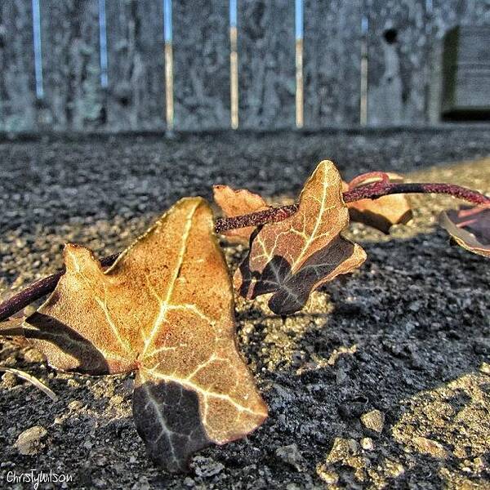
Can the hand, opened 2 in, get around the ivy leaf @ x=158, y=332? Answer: yes
